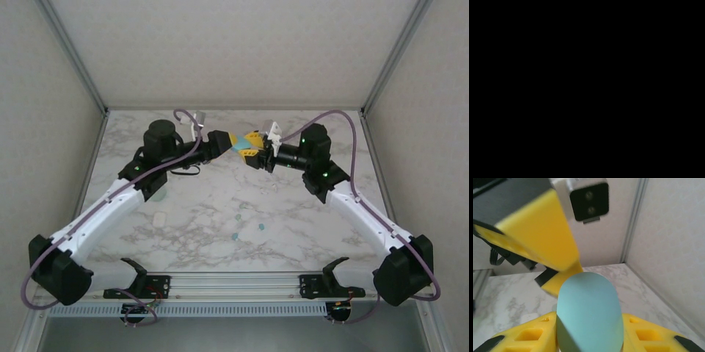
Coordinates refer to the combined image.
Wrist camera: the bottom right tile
Question: Say the depth of the charging case located at (589, 312). Measure in mm. Just the number.
Answer: 86

Question: Tell me the distance between pixel (566, 308) and the charging case located at (589, 312). Measure in mm. Just the number.
Answer: 14

Question: What's the depth to pixel (671, 272), in mm? Just the number.
Answer: 599

Question: the depth at pixel (639, 289), in mm? Just the number.
Answer: 665

Question: What depth would a depth sensor at the camera report for pixel (655, 285), in mm? Just the number.
Answer: 696

Question: How long would a straight line from pixel (655, 285) to pixel (671, 272) be, in mm? Just the number.
Answer: 120

Question: What's the distance from my viewpoint to pixel (662, 292), in mm? Just the number.
Answer: 656

